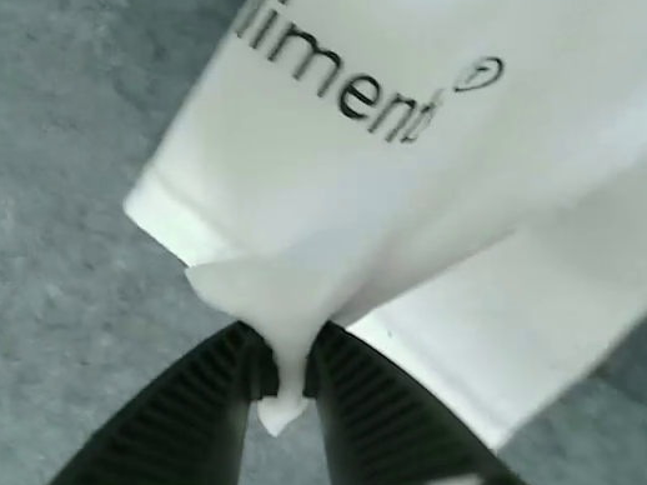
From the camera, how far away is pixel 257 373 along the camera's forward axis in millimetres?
118

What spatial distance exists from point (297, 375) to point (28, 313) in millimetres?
141

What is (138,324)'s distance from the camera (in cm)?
20.7

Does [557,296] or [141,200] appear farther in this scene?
[141,200]

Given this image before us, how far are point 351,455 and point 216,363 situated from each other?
0.03m

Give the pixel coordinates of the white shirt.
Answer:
(417,168)

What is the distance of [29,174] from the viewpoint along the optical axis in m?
0.20

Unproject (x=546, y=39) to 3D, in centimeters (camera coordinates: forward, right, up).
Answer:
(14.6, 5.7, 5.2)

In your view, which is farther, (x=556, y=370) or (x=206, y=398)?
(x=556, y=370)

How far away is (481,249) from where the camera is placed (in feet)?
0.52

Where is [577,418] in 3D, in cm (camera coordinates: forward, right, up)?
(18.0, 8.0, -5.5)

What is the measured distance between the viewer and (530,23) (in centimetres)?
14.5

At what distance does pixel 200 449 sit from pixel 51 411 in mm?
165

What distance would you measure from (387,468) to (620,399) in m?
0.12

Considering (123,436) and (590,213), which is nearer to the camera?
(123,436)

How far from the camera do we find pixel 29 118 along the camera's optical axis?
19.6 cm

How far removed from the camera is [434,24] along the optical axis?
14.8 cm

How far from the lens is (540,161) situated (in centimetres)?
15.3
